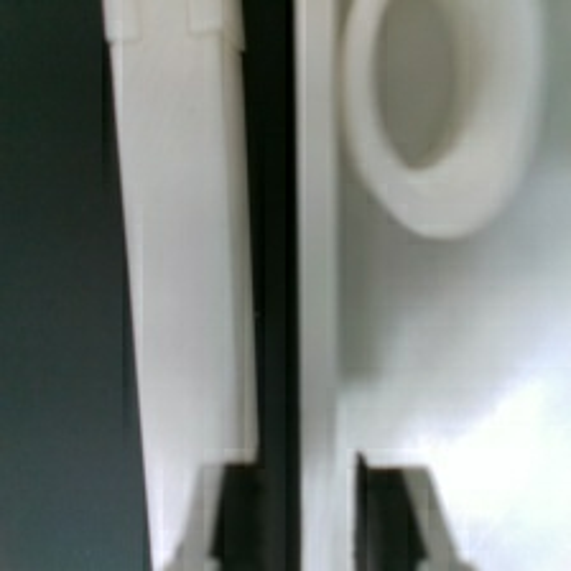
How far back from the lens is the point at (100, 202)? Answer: It's roughly 4.2 inches from the lens.
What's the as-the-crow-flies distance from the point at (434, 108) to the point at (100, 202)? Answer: 3.4 inches
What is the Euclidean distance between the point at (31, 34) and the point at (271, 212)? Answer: It comes to 2.5 inches.
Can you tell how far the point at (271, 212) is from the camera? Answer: Roughly 4.1 inches.
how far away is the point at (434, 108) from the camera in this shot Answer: 3.9 inches.
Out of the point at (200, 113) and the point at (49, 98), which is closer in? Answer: Should be the point at (200, 113).
